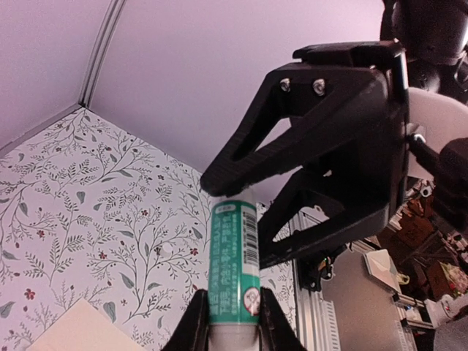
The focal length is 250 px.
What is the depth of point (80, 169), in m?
0.47
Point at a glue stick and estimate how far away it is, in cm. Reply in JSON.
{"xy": [235, 267], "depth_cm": 8.2}
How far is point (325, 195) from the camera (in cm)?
13.4
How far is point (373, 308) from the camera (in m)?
0.61
